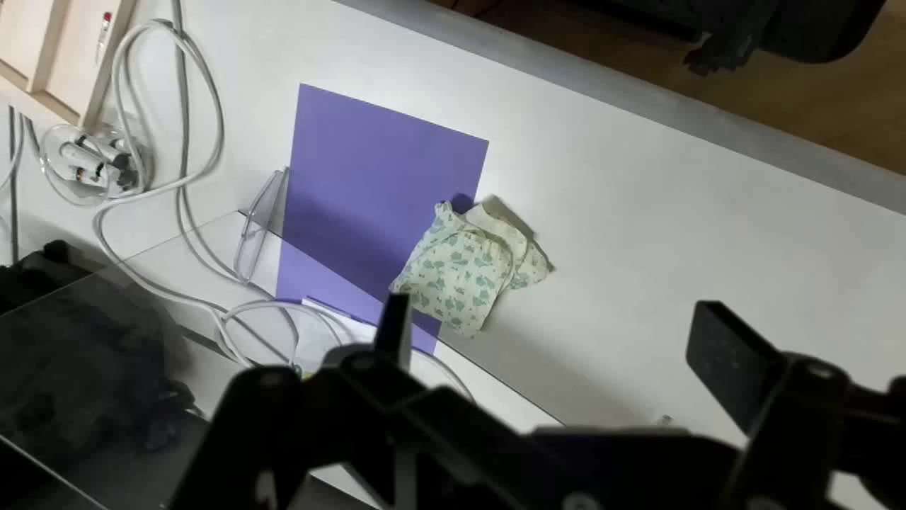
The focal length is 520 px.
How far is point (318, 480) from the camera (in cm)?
90.2
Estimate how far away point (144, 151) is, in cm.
76.7
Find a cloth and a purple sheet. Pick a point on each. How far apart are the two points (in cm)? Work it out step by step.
Cloth: pixel (476, 259), depth ~ 64.9 cm
Purple sheet: pixel (382, 163), depth ~ 67.5 cm
Gap in the image plane ~ 17.4 cm
Depth gap = 67.5 - 64.9 = 2.6 cm
Distance = sqrt(gap in the image plane**2 + depth gap**2) = sqrt(17.4**2 + 2.6**2) = 17.6 cm
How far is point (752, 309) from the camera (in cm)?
61.2
